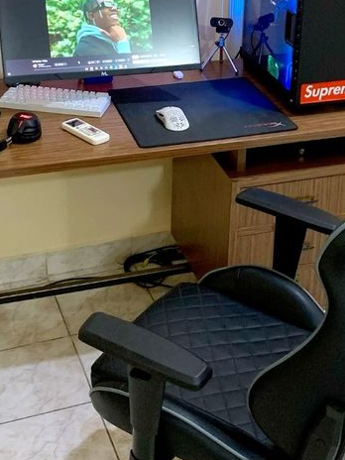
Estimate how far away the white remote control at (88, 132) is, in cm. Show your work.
Edges: (64, 121), (107, 142)
Real size across the view ≈ 12.1 cm
Apparent size = √((107 − 64)² + (142 − 121)²) = 48 px
Focal length ≈ 820 px
Depth = focal length × real size / apparent size = 820 × 12.1 / 48 = 206.7 cm
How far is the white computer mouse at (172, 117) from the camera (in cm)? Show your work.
Edges: (157, 119), (187, 119)
Real size across the view ≈ 7.9 cm
Apparent size = 187 − 157 = 30 px
Depth = focal length × real size / apparent size = 820 × 7.9 / 30 = 215.9 cm
